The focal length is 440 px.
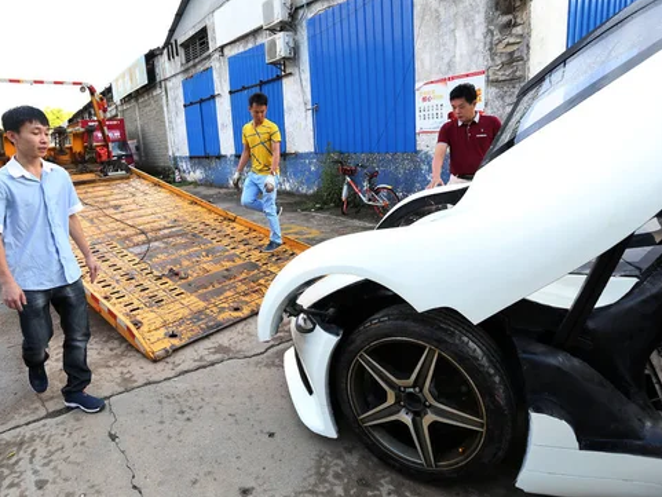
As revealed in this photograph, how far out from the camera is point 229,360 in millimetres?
2980

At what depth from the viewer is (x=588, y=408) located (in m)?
1.49

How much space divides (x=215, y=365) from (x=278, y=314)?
3.69ft

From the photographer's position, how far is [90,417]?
2.43m

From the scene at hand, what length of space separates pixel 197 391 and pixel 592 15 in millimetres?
7007

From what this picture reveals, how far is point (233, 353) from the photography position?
307cm

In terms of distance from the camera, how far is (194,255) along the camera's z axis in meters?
4.75

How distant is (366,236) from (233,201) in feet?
29.3

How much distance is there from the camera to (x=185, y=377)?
279cm

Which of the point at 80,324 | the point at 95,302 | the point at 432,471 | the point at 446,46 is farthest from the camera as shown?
the point at 446,46

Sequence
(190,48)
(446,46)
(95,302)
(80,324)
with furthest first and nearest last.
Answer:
1. (190,48)
2. (446,46)
3. (95,302)
4. (80,324)

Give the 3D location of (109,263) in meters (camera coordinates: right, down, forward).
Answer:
(-2.32, 0.16, 4.50)

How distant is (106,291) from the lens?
3.82 m

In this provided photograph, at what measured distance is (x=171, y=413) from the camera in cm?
243

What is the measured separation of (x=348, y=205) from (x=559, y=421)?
22.2 feet

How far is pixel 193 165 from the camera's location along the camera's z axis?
14.2 m

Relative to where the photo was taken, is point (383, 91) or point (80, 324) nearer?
point (80, 324)

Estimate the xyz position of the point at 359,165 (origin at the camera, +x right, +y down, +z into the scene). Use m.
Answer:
(0.52, -1.52, 7.95)

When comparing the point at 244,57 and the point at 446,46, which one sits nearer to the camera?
the point at 446,46

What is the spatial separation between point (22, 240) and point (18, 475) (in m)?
1.12

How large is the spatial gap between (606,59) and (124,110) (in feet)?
69.0

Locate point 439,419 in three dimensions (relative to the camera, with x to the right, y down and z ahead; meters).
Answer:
(0.43, 0.67, 1.75)

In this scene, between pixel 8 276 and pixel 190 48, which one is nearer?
pixel 8 276
